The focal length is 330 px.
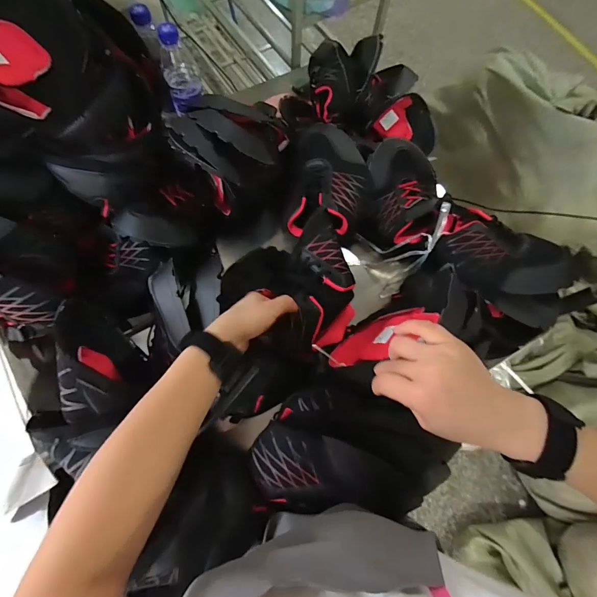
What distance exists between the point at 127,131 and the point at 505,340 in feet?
2.297

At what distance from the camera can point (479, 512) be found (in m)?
1.185

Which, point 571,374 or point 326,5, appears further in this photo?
point 571,374

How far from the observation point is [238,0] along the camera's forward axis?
1.208 meters

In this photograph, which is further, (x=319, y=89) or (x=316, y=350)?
(x=319, y=89)

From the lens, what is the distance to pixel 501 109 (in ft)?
3.531

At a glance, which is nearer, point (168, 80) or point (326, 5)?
point (168, 80)

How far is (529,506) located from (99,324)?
1455 mm

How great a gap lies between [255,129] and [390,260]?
14.41 inches

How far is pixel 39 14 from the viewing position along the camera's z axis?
448 mm

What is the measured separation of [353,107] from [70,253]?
590 millimetres

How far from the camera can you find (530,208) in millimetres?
1071

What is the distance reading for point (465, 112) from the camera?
1.195 m

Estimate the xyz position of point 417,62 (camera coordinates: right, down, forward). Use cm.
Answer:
(72.2, -143.7, 202.3)

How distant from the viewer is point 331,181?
1.946 feet

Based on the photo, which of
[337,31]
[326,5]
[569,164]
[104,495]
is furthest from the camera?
[337,31]

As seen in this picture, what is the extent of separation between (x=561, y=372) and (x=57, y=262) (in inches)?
56.46

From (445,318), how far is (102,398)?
39.0 centimetres

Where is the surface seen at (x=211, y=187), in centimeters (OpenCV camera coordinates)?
(-16.1, -20.7, 61.7)

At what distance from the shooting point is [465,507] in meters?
1.187

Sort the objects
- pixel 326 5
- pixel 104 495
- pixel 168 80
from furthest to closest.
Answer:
pixel 326 5, pixel 168 80, pixel 104 495

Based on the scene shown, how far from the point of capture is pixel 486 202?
1201 millimetres

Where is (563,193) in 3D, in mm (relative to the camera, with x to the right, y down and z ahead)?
(764, -304, 960)
